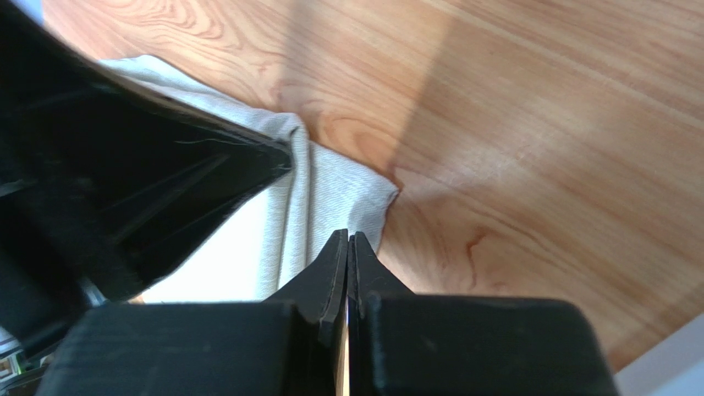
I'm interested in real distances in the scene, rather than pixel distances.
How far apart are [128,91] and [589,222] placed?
0.443 ft

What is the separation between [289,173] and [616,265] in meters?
0.127

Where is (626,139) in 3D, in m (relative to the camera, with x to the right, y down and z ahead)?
(0.072, -0.015, 0.090)

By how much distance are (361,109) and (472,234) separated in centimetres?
6.4

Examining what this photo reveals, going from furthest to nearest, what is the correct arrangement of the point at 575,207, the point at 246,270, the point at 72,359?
1. the point at 246,270
2. the point at 575,207
3. the point at 72,359

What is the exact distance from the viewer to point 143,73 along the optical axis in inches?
9.80

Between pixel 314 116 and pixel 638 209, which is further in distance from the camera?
pixel 314 116

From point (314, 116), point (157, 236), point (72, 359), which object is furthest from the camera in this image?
point (314, 116)

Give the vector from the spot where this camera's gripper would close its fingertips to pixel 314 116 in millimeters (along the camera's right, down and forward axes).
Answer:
(-14, -53, 11)

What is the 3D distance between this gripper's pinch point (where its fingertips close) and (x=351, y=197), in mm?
18

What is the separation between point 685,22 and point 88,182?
0.154 metres

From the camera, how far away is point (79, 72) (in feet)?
0.285

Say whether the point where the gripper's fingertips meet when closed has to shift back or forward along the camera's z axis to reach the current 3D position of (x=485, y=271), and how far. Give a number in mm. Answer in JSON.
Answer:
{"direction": "back", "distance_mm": 25}

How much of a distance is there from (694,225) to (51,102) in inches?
6.27

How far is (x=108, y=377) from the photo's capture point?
1.18 inches

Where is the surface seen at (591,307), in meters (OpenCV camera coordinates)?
(0.073, 0.033, 0.105)

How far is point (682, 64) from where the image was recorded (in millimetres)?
81

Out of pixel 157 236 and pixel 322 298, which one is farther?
pixel 157 236

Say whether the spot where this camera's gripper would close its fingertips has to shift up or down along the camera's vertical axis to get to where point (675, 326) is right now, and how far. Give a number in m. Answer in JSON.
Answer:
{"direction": "down", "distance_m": 0.017}

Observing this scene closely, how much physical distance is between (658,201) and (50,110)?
0.153m

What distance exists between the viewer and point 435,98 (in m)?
0.121

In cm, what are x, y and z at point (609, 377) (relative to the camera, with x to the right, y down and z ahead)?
(2.2, 1.5, 3.0)

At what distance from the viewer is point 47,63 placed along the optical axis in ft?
0.269

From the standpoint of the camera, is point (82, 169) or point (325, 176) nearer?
point (82, 169)

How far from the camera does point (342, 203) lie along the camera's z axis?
158mm

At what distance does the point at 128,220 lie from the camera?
0.110 m

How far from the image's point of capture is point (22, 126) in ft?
0.262
